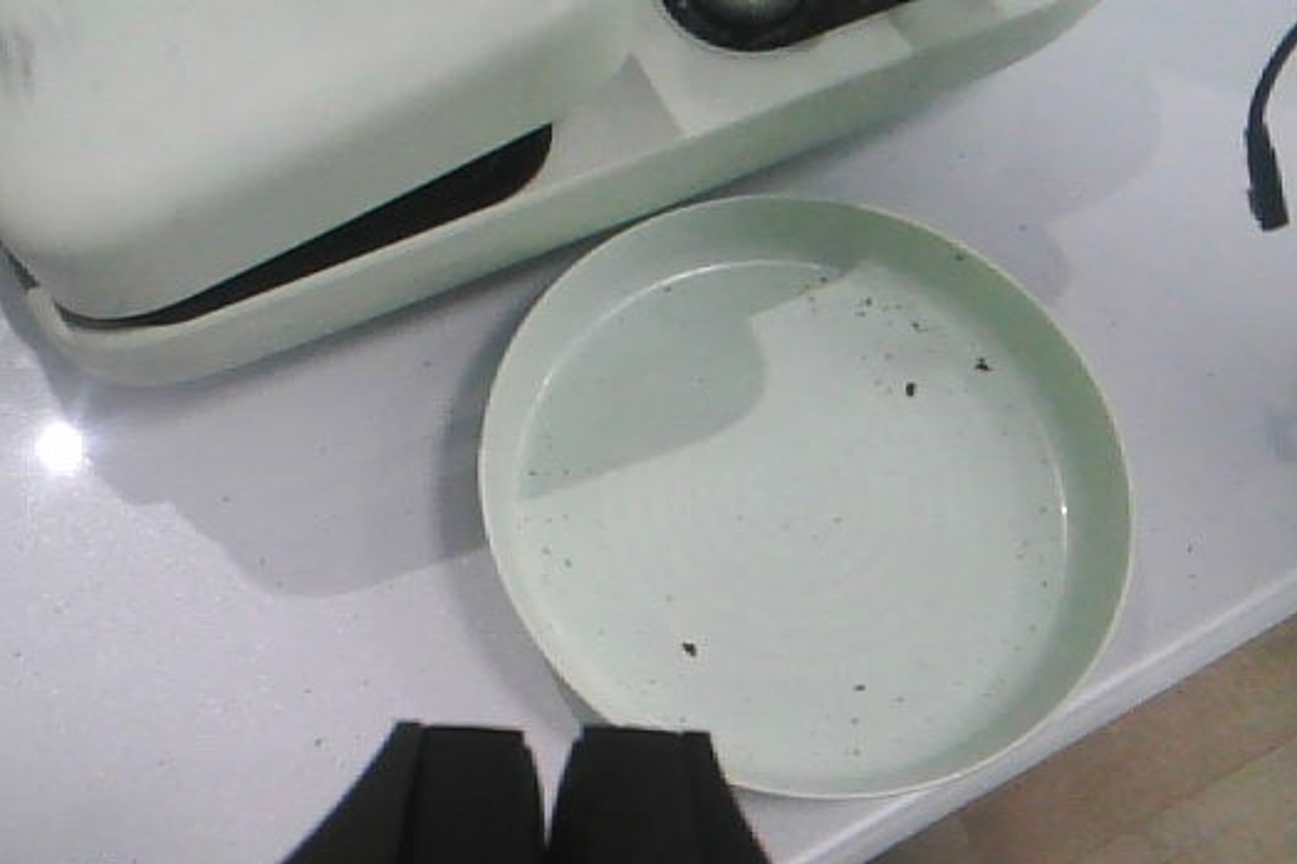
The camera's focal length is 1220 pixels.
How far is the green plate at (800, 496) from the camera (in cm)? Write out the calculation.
Physical size ≈ 18.7 cm
Edge pixels: (513, 342), (1103, 647)
Size in pixels = sqrt((1103 - 513)^2 + (647 - 342)^2) = 664 px
Depth = focal length * physical size / size in pixels = 1220 * 18.7 / 664 = 34.4 cm
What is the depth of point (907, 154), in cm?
41.6
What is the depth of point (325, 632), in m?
0.35
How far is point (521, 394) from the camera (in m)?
0.37
